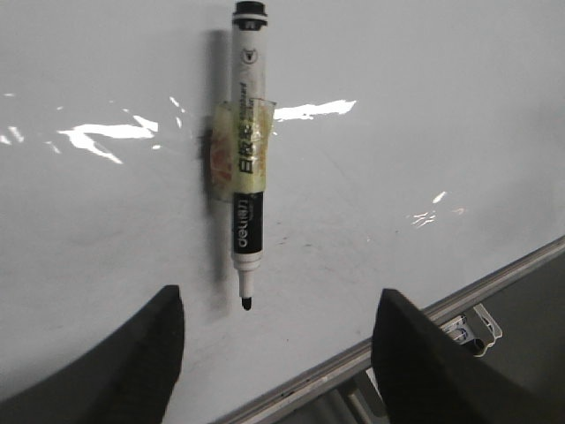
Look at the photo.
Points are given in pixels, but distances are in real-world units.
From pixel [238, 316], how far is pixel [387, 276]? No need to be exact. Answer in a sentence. The 3D distance between pixel [238, 316] and pixel [387, 276] comes to 112 mm.
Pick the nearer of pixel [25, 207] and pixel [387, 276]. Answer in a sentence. From the camera's viewpoint, the closer of pixel [25, 207] and pixel [387, 276] is pixel [25, 207].
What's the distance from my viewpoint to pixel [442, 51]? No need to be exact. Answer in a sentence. The estimated depth of pixel [442, 51] from the camera is 275 mm.
